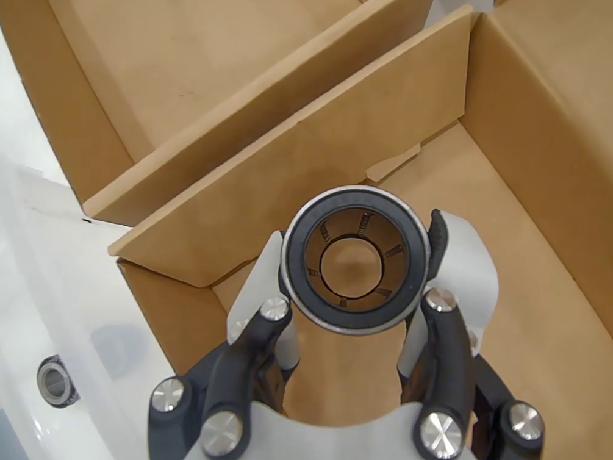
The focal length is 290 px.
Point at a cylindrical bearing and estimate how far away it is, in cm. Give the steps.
Location: (369, 215)
Endpoints: (336, 332), (372, 187)
Apparent span = sqrt((372 - 336)^2 + (332 - 187)^2) = 149 px
Physical span ≈ 4.9 cm
Depth = focal length * physical span / apparent span = 290 * 4.9 / 149 = 9.5 cm
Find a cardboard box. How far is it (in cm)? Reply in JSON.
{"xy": [160, 47], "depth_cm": 20.9}
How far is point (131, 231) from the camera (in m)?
0.133
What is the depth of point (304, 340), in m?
0.188
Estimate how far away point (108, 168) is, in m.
0.177
